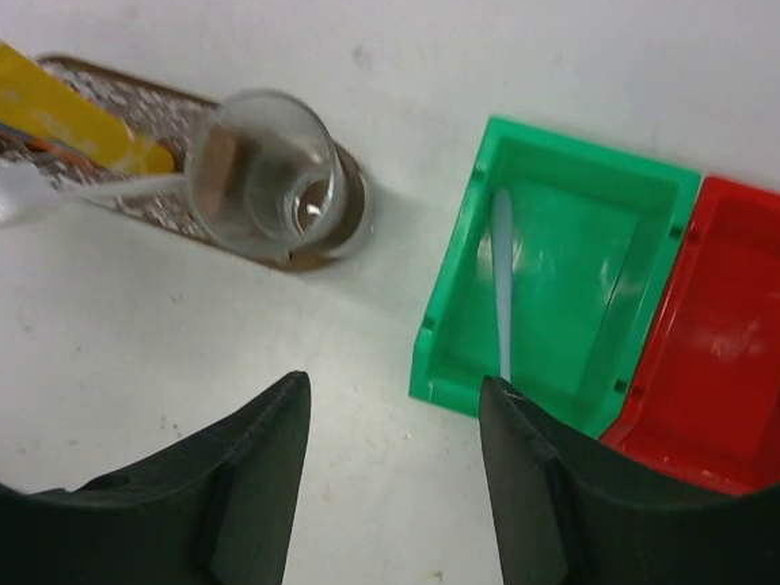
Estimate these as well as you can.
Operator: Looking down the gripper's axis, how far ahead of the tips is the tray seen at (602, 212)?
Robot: About 0.208 metres, forward only.
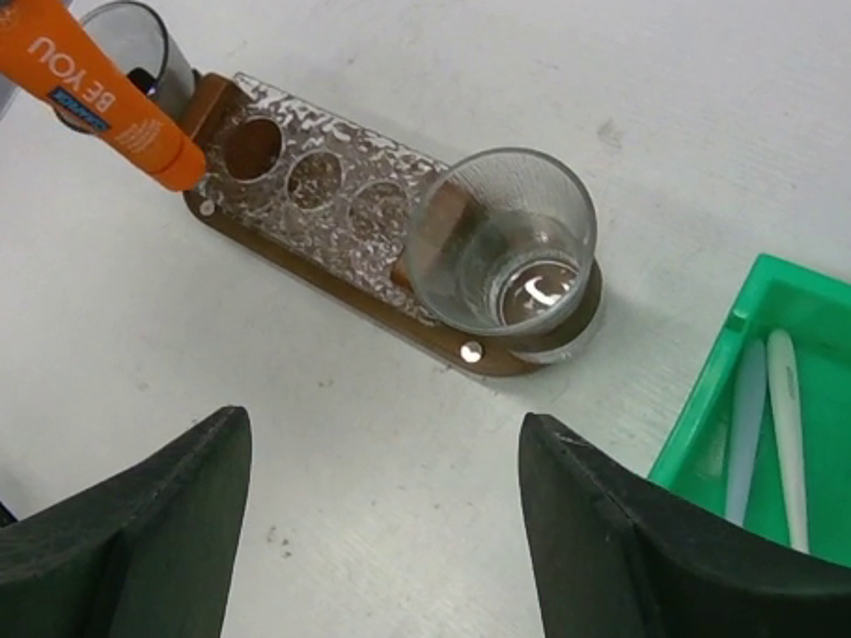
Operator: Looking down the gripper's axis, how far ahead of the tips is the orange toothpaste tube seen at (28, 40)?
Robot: About 0.201 metres, forward only.
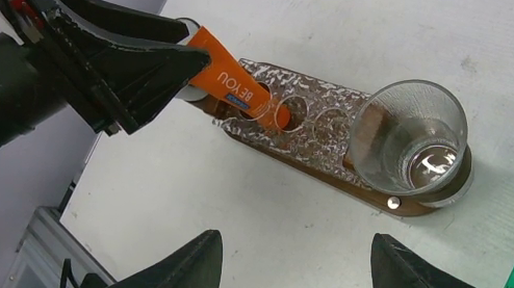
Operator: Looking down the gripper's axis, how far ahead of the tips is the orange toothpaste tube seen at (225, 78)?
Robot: About 0.223 metres, forward only.
